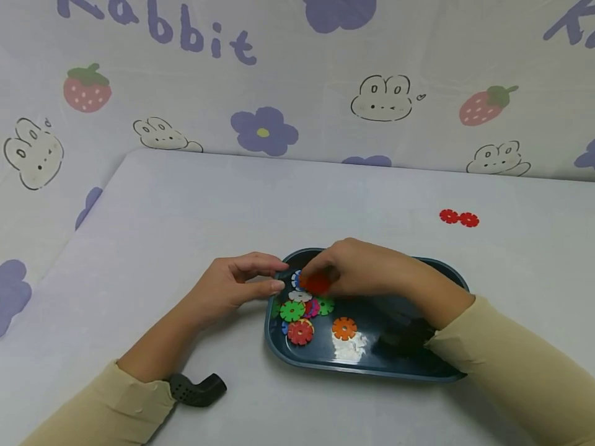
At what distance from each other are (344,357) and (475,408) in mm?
165

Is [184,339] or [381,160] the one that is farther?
[381,160]

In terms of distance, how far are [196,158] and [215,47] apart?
0.795 feet

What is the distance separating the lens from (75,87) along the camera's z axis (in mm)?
510

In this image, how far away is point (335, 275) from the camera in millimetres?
415

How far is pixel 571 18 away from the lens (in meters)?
0.372

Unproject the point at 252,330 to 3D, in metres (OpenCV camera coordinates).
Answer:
(-0.058, 0.157, 0.432)

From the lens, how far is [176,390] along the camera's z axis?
1.195 feet

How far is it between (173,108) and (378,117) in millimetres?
350

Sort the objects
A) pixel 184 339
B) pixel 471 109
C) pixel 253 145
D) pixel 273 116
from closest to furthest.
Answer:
pixel 184 339
pixel 471 109
pixel 273 116
pixel 253 145

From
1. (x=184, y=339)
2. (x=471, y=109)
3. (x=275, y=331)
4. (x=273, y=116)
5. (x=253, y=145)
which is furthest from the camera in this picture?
(x=253, y=145)

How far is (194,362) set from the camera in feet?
1.339

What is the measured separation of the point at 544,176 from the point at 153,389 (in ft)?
2.412

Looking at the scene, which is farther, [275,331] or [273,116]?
[273,116]

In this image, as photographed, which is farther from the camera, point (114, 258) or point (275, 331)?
point (114, 258)

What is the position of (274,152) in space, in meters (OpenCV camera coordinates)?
(-0.043, -0.150, 0.625)

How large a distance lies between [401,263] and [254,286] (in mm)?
174

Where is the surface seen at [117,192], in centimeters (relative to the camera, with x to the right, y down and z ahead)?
(-31.9, -6.1, 60.0)

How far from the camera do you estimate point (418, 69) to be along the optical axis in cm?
44.3

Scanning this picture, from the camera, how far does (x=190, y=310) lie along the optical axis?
37.6 cm

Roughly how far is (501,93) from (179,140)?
56.0cm

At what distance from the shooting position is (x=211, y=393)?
14.68 inches

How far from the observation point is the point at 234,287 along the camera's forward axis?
387 mm
